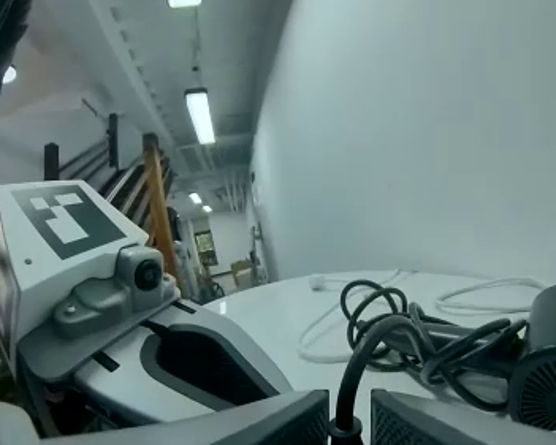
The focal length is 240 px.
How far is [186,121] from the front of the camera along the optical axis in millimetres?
3129

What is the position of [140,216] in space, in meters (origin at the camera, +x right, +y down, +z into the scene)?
(-1.366, -0.100, 2.382)

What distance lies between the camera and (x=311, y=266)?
146.4 cm

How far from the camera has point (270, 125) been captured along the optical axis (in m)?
2.112

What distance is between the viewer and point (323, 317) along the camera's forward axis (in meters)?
0.337

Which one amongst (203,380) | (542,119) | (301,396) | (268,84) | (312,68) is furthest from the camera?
(268,84)

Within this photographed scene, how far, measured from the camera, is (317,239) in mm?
1256

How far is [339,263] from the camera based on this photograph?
3.282ft

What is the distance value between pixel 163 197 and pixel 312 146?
2.266 metres

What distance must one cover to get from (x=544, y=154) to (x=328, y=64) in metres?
0.825

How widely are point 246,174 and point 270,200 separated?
1915mm

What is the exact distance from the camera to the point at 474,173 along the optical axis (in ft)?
1.060

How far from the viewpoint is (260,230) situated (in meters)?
3.874

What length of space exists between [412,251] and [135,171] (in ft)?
9.318

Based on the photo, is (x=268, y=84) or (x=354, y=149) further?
(x=268, y=84)

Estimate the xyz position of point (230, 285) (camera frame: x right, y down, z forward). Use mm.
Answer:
(-841, 1056, 4100)

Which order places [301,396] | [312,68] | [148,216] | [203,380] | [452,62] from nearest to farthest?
[301,396], [203,380], [452,62], [312,68], [148,216]

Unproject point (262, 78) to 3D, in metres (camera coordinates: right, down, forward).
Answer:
(-0.198, -1.343, 2.211)

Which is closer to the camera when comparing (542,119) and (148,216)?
(542,119)

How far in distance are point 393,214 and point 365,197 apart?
0.153 meters

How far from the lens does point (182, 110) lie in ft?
9.434

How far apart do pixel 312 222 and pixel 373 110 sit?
75.4 centimetres

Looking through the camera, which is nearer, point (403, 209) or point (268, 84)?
point (403, 209)
